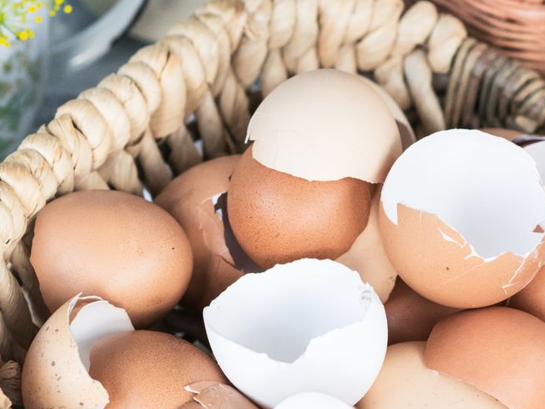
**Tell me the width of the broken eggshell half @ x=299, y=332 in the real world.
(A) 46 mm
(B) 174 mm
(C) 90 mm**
A

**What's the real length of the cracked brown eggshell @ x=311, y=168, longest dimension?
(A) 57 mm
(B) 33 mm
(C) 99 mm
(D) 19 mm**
A

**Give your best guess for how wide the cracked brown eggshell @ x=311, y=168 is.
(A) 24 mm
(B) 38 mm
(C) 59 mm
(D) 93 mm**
B

